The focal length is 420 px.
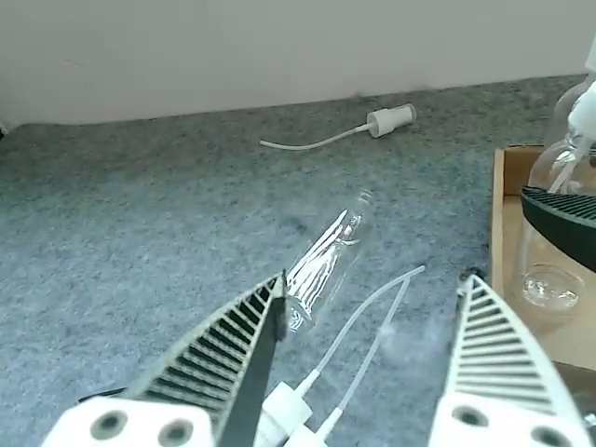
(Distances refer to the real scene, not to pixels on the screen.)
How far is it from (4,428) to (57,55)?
1.229 ft

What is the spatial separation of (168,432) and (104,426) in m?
0.01

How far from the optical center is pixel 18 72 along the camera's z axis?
47.3cm

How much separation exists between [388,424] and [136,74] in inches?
16.57

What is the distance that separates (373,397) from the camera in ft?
0.73

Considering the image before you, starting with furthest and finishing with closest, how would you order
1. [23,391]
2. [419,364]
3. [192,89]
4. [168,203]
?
[192,89] → [168,203] → [23,391] → [419,364]

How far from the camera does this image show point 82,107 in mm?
496

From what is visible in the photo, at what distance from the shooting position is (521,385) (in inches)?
3.15

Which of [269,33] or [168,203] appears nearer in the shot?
[168,203]

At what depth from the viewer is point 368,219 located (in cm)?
31.4

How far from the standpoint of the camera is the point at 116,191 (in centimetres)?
39.9

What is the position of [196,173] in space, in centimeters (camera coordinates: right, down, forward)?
(-9.6, -4.7, 39.7)

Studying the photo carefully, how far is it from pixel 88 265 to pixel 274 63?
0.853 feet

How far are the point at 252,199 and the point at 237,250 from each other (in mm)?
57

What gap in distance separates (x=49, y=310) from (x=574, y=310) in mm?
342

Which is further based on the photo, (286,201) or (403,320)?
(286,201)

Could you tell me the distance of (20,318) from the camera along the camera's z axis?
30.7cm

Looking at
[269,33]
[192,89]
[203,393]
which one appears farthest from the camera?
[192,89]

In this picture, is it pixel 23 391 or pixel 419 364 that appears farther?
pixel 23 391

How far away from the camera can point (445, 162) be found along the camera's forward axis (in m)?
0.34

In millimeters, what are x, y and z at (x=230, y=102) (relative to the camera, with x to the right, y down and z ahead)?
(-74, -134, 466)

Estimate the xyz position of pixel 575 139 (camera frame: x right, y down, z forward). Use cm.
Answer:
(11.9, -3.6, 18.0)

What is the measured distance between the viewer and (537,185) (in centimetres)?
19.6
